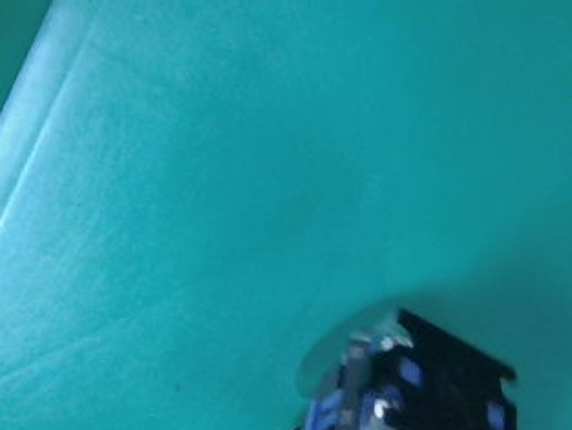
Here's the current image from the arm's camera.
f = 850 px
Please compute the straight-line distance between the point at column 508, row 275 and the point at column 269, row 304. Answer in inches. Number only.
2.7
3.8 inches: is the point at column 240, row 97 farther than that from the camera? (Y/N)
Y.
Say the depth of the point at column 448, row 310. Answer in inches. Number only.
9.5
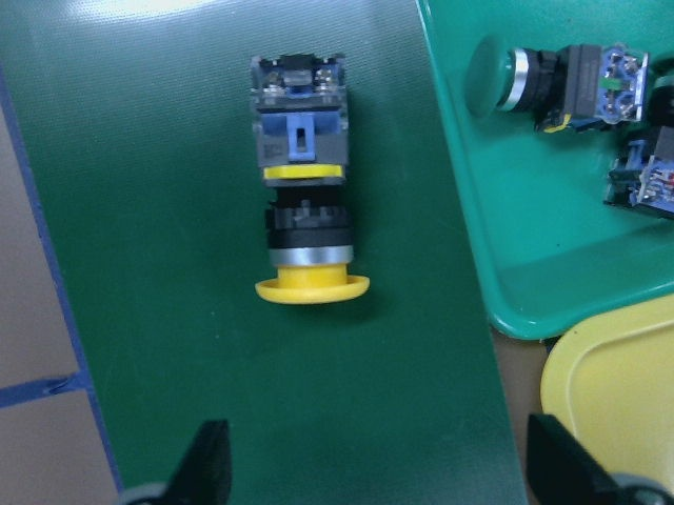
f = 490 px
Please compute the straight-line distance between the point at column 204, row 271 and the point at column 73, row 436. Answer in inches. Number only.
5.6
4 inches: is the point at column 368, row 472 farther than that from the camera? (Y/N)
Y.
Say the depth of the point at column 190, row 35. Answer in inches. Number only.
6.8
